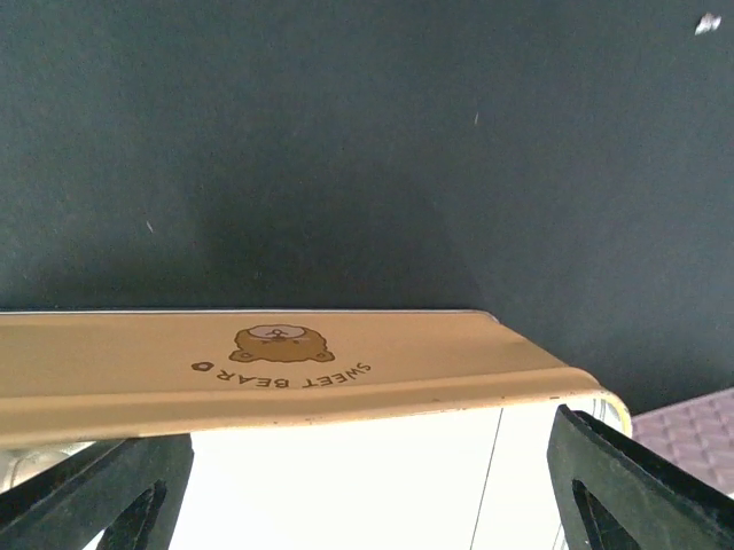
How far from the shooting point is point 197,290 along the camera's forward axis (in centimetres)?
13.0

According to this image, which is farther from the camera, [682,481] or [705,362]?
[705,362]

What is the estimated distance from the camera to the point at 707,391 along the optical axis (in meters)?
0.233

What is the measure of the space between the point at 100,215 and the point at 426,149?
9.6cm

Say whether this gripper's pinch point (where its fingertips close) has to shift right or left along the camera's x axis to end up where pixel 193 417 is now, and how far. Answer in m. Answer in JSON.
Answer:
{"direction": "left", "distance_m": 0.031}

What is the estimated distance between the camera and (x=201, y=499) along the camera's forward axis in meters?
0.143

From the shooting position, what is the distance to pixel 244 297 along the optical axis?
5.32 inches

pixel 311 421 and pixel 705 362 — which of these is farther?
pixel 705 362

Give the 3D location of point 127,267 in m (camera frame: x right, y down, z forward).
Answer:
(-0.066, -0.003, 0.122)

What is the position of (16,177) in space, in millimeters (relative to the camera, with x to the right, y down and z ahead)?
(-86, -24, 108)

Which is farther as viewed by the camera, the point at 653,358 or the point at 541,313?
the point at 653,358

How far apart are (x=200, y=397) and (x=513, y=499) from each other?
161mm

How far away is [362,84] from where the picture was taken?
5.17 inches

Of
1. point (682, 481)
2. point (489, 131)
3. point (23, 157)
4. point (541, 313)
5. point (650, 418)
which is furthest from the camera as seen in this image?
point (650, 418)

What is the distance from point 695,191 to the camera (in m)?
0.192

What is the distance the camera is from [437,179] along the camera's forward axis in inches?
5.81

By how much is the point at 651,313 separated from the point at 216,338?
0.621ft

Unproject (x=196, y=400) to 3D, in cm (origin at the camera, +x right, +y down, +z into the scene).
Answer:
(-3.1, 2.2, 8.1)

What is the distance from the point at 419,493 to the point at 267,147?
0.138 meters

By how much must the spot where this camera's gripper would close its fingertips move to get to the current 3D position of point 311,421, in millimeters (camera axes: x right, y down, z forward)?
(-11, -7, -15)

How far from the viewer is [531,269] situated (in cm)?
17.1

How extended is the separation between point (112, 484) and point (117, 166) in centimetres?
8.0

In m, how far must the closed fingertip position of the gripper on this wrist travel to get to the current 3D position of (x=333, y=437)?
0.064

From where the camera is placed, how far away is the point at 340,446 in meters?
0.156

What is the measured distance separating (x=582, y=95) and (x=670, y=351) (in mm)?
134

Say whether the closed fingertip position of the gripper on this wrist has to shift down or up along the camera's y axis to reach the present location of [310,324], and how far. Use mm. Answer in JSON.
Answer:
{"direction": "up", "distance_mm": 20}

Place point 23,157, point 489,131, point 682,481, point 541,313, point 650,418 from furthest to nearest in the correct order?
point 650,418, point 541,313, point 489,131, point 23,157, point 682,481
